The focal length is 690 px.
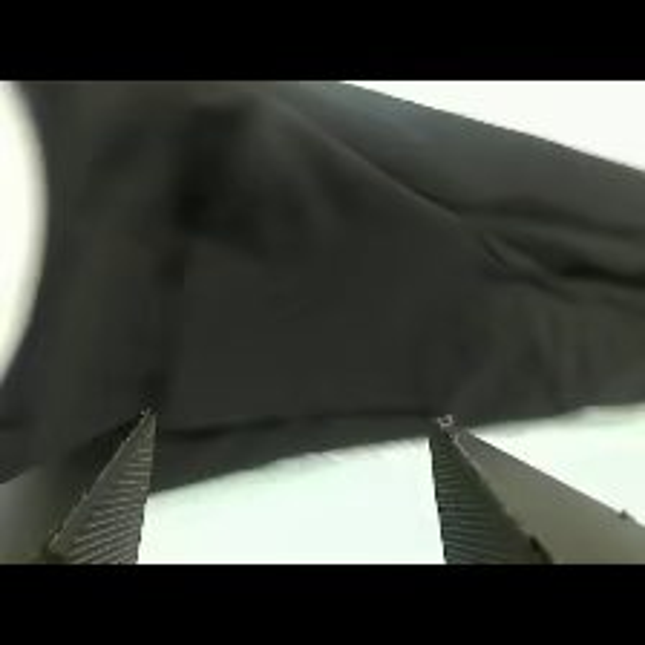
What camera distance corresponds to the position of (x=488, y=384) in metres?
0.414

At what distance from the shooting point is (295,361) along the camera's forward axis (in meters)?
0.344

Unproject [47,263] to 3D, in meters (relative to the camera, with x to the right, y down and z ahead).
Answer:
(-0.102, -0.028, 0.279)

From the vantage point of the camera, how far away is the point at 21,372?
276mm

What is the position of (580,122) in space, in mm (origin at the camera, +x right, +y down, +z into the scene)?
(187, -141, 462)

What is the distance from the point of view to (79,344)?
0.942 ft

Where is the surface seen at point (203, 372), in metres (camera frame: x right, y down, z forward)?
(-0.045, 0.018, 0.318)

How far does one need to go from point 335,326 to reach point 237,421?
70mm

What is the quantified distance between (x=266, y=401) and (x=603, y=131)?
1.037 ft

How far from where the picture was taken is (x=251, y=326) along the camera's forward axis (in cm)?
32.9

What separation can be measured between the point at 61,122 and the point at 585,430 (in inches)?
15.20

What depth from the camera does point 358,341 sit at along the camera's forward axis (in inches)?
14.27

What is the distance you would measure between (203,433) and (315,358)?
0.069 meters

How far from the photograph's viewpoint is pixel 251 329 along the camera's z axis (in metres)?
0.330

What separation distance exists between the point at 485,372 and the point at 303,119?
0.601 feet

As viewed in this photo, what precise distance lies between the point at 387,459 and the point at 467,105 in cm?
21.0

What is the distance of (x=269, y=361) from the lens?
0.336 m

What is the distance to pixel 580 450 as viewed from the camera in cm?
47.5
